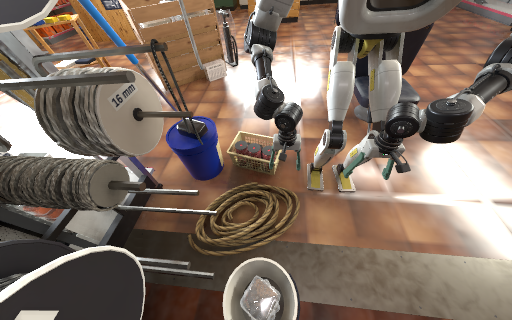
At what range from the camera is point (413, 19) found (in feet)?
2.00

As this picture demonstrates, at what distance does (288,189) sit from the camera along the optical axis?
1268mm

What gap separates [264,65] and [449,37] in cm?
403.2

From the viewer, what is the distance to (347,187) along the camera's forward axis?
3.988 ft

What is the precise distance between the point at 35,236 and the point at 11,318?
0.83m

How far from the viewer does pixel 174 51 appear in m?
2.10

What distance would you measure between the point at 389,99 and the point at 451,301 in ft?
3.19

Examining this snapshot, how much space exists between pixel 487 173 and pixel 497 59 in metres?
1.29

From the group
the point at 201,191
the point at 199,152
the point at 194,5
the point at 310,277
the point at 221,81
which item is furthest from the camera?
the point at 221,81

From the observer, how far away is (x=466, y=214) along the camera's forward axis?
1074mm

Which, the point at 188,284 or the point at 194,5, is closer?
the point at 188,284

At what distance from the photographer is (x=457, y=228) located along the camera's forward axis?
40.48 inches

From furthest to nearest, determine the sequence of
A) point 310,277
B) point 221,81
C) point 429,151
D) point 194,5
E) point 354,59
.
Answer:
point 221,81 > point 194,5 > point 429,151 > point 310,277 > point 354,59

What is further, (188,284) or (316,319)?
(188,284)

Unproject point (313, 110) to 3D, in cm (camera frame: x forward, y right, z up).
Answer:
(183.8, 58.7, 50.5)

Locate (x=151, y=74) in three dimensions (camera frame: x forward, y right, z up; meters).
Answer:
(2.687, -1.560, 1.277)

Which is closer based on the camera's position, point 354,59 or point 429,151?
point 354,59

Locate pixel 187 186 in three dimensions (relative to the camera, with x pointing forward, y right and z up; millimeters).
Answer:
(1345, -512, -198)

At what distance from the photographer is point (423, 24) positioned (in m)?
0.62

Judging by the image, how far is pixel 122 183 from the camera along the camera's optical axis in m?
0.42

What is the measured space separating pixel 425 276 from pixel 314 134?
3.689ft

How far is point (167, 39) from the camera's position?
2.02 m

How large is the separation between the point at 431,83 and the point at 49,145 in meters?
4.06
